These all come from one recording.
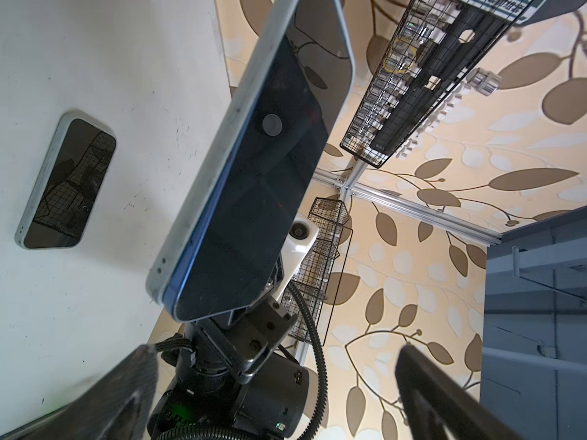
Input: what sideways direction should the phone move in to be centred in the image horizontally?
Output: right
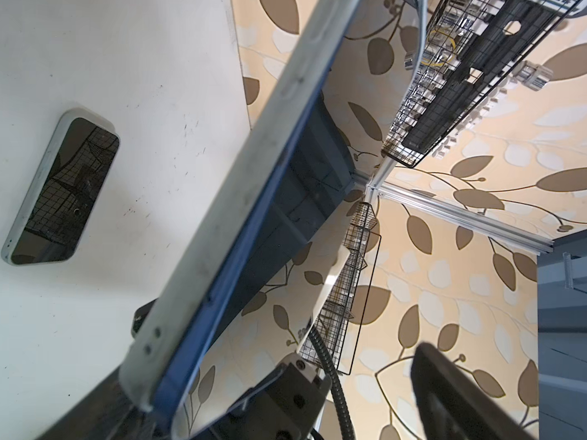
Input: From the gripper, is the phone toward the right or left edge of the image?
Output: left
